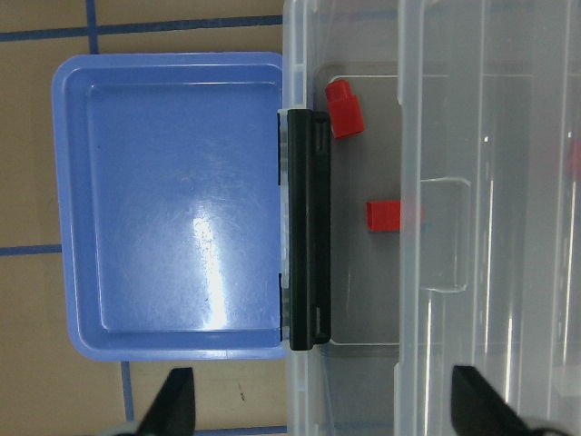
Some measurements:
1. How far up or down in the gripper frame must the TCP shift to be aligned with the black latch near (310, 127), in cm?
up 10.8cm
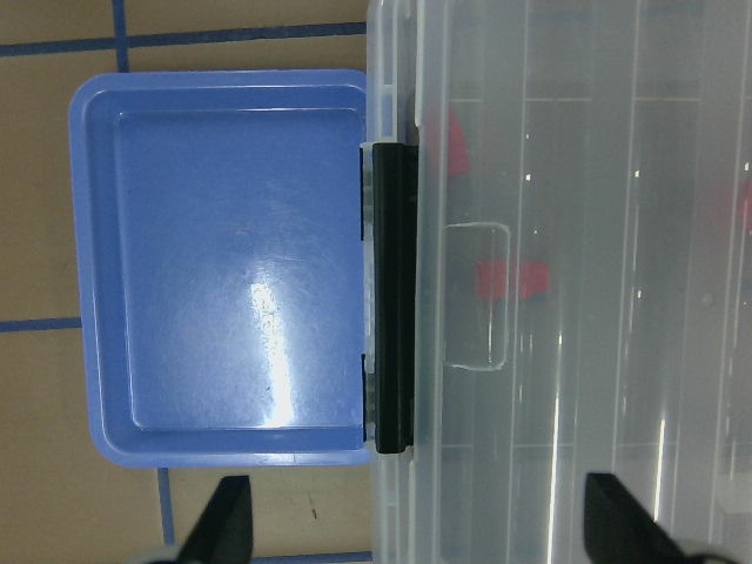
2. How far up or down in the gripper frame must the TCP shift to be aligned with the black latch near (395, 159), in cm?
up 11.2cm
